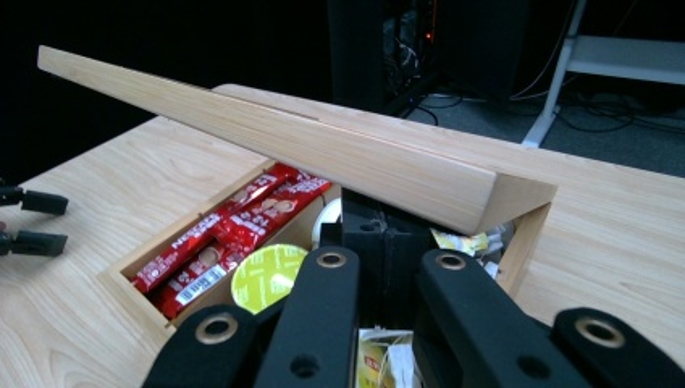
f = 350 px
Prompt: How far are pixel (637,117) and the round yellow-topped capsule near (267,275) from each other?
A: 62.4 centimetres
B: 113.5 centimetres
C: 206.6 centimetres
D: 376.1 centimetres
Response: C

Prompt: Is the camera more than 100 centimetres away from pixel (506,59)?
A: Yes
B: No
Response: A

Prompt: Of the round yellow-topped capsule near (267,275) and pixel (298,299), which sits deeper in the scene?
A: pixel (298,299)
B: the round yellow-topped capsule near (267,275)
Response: B

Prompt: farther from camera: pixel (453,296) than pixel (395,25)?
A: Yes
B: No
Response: B

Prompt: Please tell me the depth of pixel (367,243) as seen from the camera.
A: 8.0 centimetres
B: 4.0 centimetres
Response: A

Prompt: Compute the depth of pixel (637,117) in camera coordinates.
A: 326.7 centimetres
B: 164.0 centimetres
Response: B

